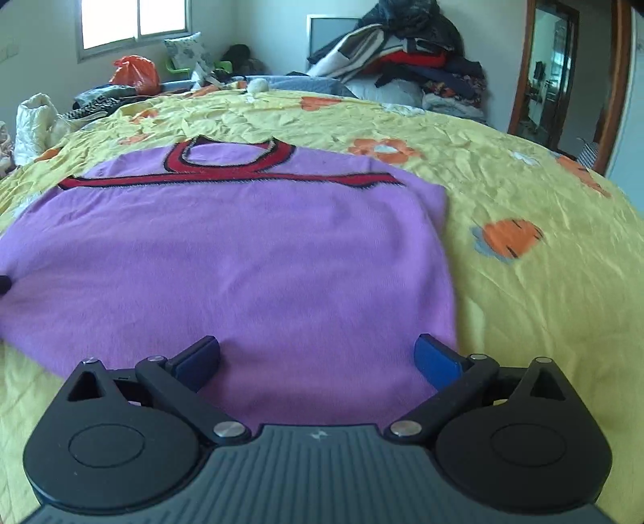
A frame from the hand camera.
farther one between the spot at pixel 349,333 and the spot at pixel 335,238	The spot at pixel 335,238.
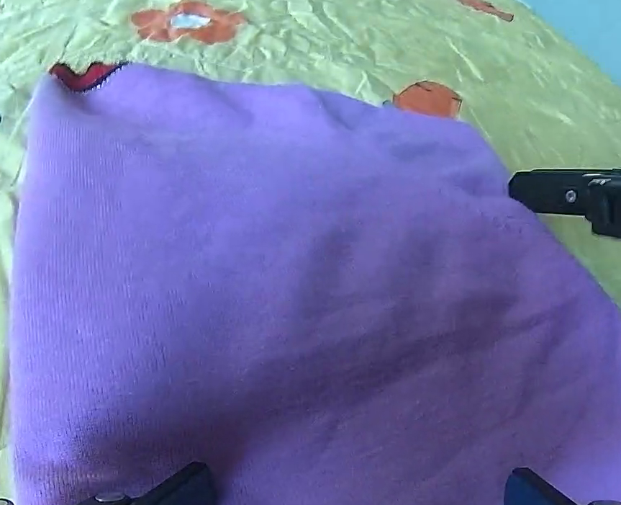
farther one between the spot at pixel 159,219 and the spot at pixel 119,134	The spot at pixel 119,134.
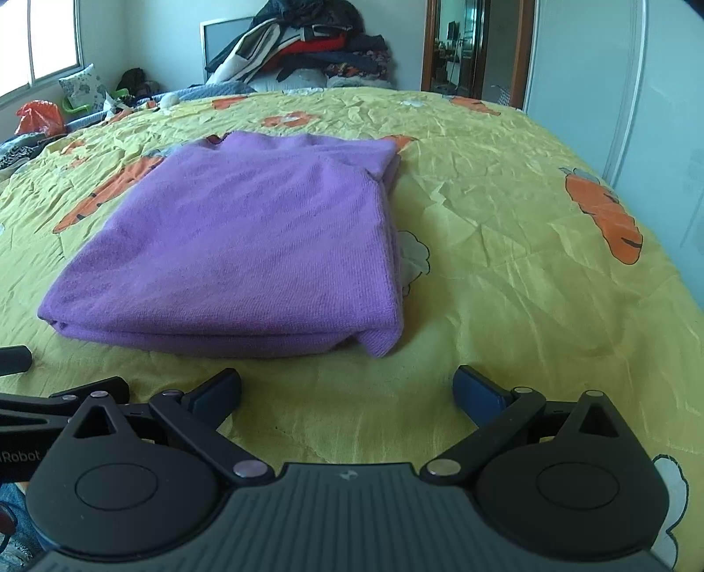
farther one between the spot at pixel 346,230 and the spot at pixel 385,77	The spot at pixel 385,77.
